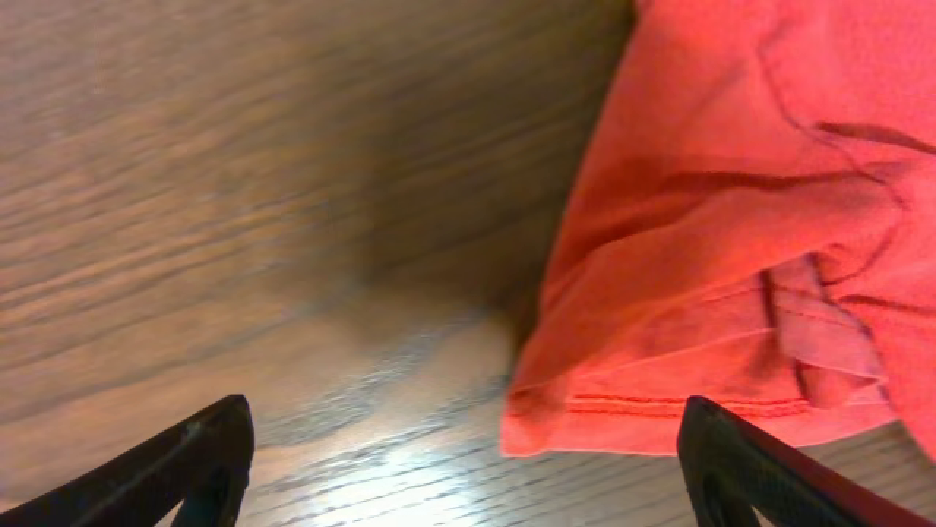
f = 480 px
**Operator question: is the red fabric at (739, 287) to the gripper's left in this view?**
no

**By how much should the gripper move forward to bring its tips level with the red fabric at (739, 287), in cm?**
Counting only the direction the gripper points, the red fabric at (739, 287) is ahead of the jaw tips by 5.6 cm.

